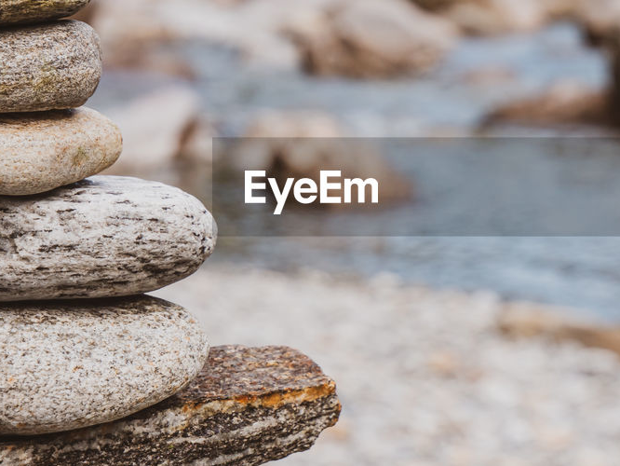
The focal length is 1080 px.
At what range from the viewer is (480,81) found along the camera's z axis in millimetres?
15635

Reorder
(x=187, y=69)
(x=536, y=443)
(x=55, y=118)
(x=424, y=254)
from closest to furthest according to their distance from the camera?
(x=55, y=118) → (x=536, y=443) → (x=424, y=254) → (x=187, y=69)

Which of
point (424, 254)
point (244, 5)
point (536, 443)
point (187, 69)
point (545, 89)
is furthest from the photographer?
point (244, 5)

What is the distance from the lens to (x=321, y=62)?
16.9m

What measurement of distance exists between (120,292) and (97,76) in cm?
48

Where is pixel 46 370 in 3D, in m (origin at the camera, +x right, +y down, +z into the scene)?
(-0.54, 0.28, 2.27)

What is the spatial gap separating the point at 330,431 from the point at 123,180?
2419 mm

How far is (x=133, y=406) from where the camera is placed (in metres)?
2.36

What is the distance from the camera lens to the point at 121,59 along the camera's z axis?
16.1m

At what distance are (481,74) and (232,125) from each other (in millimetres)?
4772

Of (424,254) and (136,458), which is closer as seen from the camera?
(136,458)

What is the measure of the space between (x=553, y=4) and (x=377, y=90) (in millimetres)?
8969

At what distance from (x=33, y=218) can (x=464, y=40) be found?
724 inches

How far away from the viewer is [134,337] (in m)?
2.38

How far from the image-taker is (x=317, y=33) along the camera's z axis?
1723 cm

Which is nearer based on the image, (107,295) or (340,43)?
(107,295)

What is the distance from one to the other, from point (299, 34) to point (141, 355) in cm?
1602

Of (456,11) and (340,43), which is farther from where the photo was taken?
(456,11)

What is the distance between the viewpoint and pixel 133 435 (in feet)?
7.99

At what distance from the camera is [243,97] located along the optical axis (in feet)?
48.1

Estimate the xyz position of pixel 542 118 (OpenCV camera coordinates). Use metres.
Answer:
(2.83, -1.39, 12.99)

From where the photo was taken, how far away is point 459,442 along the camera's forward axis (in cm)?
476

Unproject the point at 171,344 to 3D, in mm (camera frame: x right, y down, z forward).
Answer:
(-301, 243, 2413)
